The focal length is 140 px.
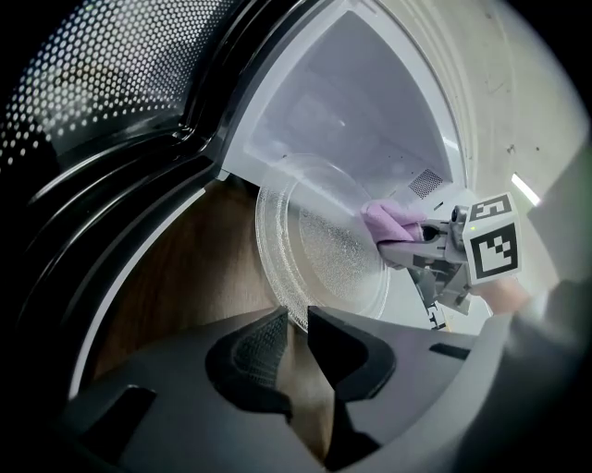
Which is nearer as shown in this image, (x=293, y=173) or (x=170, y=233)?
(x=170, y=233)

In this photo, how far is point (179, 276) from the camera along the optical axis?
0.253 feet

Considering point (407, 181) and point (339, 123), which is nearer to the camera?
point (407, 181)

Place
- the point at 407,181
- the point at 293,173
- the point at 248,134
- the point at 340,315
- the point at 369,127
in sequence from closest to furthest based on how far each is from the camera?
the point at 340,315
the point at 248,134
the point at 293,173
the point at 407,181
the point at 369,127

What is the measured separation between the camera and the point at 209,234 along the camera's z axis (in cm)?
10.7

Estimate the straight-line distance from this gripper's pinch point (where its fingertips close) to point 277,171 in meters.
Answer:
0.133

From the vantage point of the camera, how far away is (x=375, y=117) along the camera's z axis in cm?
25.4

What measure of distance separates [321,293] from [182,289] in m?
0.117

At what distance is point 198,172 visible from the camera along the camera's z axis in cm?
8.6

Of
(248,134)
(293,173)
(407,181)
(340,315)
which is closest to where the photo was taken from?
(340,315)

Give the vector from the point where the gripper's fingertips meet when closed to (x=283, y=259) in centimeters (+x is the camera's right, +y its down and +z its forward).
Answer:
(-1.9, -3.6, 0.8)

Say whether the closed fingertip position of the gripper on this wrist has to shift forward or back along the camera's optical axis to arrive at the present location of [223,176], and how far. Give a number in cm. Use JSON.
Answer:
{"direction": "forward", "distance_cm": 2.5}

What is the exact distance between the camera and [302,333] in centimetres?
11.5

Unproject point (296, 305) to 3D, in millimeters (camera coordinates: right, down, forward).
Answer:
(0, 57, 112)

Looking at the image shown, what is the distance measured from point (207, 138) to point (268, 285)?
4.80 inches

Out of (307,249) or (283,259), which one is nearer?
(283,259)

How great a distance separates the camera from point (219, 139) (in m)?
0.085

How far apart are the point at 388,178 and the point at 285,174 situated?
271 mm

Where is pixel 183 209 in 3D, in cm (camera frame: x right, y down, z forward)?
(-8.7, -2.3, 9.0)

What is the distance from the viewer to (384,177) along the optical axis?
0.946ft

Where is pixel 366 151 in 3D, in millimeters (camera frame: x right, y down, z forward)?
(209, -257, 350)

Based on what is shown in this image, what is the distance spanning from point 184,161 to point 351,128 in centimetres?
41.7

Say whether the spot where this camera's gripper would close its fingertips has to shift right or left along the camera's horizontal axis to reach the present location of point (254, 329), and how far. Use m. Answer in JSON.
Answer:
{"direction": "left", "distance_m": 0.031}

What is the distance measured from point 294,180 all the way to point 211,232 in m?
0.104

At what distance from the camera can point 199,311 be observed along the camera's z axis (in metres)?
0.074

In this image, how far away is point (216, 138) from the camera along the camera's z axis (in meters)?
0.081
